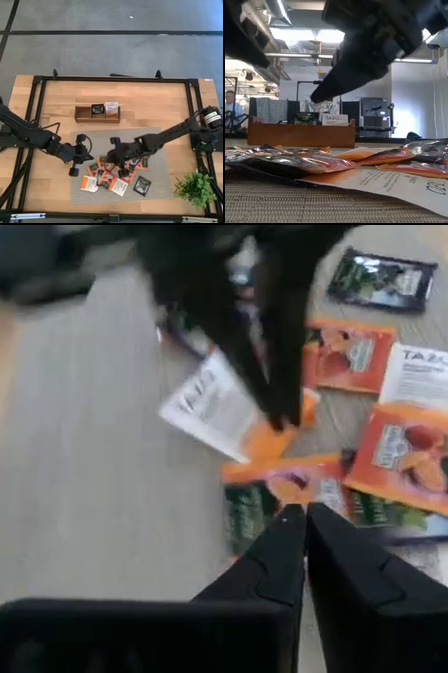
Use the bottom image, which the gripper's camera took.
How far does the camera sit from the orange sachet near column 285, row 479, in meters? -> 0.228 meters
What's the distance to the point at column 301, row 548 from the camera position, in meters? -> 0.078 meters
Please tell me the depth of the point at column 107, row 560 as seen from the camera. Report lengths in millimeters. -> 219 millimeters
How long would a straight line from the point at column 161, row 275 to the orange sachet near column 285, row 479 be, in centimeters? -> 12.7 centimeters
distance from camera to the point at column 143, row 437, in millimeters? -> 261 millimeters
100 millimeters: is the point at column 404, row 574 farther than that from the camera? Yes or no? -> no
